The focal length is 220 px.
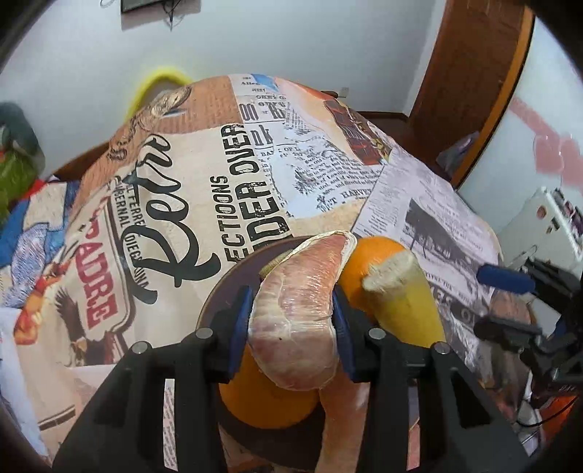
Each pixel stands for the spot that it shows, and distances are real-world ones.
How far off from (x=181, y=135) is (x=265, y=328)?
339 millimetres

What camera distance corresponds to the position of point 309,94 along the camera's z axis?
458mm

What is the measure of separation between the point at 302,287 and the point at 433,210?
267 millimetres

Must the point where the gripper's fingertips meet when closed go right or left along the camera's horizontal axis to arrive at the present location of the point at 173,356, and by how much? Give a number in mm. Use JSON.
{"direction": "left", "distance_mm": 42}

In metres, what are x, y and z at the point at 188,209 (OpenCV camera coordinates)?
(-0.117, -0.028, 0.235)

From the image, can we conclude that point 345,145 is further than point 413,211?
Yes

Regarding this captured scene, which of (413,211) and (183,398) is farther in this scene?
(413,211)

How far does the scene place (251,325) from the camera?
9.5cm

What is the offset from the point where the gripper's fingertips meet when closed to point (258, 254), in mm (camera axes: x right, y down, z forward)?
(-27, -19, 49)

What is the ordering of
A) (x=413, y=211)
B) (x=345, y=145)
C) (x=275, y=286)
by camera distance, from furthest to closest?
1. (x=345, y=145)
2. (x=413, y=211)
3. (x=275, y=286)

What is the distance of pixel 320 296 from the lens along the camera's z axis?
10.9 cm

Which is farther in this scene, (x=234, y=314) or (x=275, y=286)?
(x=275, y=286)

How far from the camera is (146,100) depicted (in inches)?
33.85

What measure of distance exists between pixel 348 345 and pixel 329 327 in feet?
0.06

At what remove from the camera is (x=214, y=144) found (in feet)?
1.02

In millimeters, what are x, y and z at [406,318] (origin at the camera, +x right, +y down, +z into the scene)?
(58, 42, 97)

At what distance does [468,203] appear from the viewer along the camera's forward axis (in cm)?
105.2

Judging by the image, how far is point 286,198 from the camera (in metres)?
0.26

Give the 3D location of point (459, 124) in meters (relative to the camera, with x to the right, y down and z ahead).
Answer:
(1.406, -0.929, 1.327)

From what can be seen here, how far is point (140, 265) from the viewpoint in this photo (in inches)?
7.00

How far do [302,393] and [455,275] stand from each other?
213mm

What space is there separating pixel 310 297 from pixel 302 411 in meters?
0.07

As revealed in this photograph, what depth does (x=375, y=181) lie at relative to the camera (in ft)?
0.96

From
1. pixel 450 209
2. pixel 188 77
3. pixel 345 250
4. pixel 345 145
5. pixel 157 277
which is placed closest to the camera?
pixel 345 250

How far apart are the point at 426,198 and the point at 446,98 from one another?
1905 mm

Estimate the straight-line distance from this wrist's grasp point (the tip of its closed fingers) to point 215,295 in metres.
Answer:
0.06

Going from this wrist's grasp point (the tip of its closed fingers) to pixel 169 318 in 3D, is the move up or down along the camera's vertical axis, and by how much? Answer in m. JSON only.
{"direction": "down", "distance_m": 0.032}
